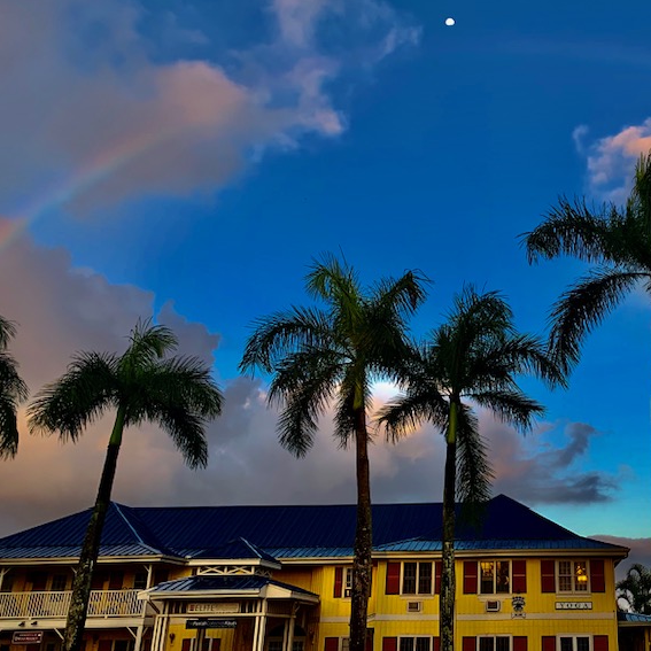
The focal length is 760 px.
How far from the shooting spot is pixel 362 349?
23.8m

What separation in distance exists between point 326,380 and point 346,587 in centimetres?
1446

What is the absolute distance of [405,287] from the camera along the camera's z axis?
24488 millimetres

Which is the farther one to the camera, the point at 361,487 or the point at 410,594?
the point at 410,594

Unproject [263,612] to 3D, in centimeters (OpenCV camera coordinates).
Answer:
(-237, 1098, 2914)

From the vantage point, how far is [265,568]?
32908mm

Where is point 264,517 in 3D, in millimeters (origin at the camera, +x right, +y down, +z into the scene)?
(-3332, 10506, 41723)

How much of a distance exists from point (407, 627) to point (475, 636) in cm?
296

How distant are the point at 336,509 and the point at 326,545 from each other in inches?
184

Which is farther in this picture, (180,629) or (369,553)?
(180,629)

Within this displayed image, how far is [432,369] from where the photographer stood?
1057 inches

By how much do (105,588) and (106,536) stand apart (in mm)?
2525

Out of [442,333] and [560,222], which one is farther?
[442,333]

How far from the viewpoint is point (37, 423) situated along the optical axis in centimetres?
2601

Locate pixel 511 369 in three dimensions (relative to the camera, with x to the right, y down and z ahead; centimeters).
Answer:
(643, 151, 2629)

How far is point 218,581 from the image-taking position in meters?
30.2

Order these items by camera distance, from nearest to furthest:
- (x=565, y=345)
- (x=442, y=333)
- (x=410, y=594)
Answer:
(x=565, y=345) → (x=442, y=333) → (x=410, y=594)

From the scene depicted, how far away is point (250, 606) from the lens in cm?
3052

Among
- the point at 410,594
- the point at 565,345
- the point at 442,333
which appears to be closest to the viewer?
the point at 565,345

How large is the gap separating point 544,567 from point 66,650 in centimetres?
1967

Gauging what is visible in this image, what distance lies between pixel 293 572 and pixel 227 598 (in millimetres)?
6760

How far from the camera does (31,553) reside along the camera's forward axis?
36.4 m

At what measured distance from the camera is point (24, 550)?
3711 centimetres
